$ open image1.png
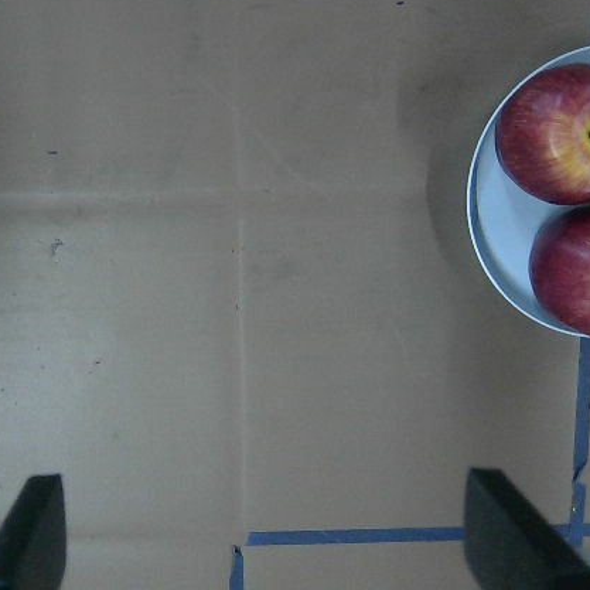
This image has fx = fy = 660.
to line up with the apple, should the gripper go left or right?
right

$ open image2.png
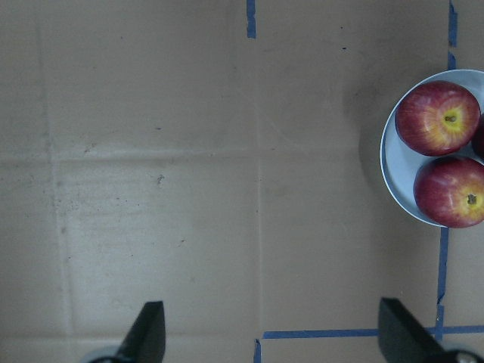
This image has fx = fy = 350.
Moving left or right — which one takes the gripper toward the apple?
right

